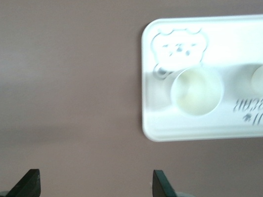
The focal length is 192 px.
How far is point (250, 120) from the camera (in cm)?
37.5
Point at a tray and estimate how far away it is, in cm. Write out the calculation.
Pixel: (225, 36)
Edges: (202, 17), (204, 139)
Size in the image = √((204 − 202)² + (139 − 17)²) = 122 px
Real size ≈ 22.7 cm
Distance = focal length × real size ÷ size in the image = 192 × 22.7 ÷ 122 = 35.7 cm
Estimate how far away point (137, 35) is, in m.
0.34
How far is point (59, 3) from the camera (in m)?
0.33
